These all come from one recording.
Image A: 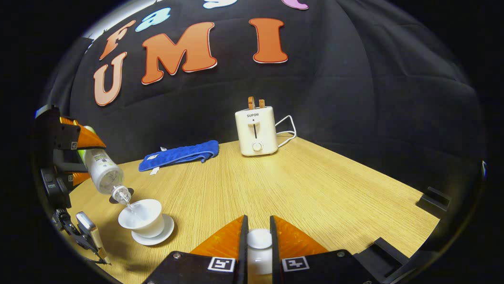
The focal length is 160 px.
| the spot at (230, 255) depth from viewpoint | 7.4 cm |
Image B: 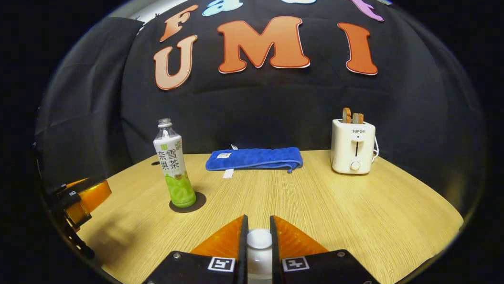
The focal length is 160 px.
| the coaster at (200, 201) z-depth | 31.6 cm |
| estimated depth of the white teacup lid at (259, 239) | 10.5 cm |
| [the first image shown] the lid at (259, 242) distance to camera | 9.8 cm |
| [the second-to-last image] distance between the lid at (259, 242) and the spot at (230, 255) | 3.2 cm |
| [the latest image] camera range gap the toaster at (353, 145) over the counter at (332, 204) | 10.5 cm |
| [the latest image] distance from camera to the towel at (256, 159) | 53.6 cm |
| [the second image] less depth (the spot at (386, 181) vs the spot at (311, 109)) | The spot at (386, 181) |
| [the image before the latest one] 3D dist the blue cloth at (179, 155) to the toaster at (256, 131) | 32.0 cm |
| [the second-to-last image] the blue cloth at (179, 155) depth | 55.6 cm |
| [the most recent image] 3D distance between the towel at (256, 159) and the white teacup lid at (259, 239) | 43.2 cm |
